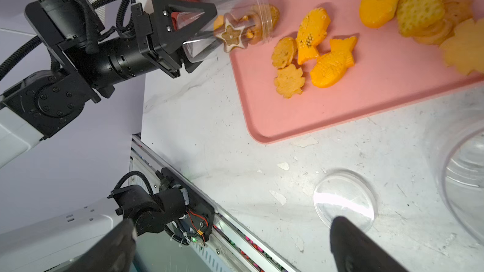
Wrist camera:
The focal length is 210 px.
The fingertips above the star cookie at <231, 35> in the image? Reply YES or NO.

NO.

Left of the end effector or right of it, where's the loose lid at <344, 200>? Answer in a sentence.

The loose lid at <344, 200> is positioned to the gripper's right.

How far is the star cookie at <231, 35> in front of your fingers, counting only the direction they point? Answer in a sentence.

The axial distance from the jaws to the star cookie at <231, 35> is 21.9 cm.

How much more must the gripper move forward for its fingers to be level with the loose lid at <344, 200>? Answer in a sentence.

Moving straight along its axis, the tool tip reaches the level of the loose lid at <344, 200> after 11.7 cm.

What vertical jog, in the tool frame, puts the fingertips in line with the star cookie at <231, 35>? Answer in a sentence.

For the arm to point straight at the star cookie at <231, 35>, its up/down shift in gripper coordinates is 5.2 cm up.

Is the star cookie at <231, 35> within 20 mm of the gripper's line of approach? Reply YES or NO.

NO.

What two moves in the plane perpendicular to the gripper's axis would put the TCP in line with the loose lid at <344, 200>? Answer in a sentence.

In the tool frame, pointing the fingers straight at the loose lid at <344, 200> calls for a shift of 13.6 cm right and 11.2 cm down.

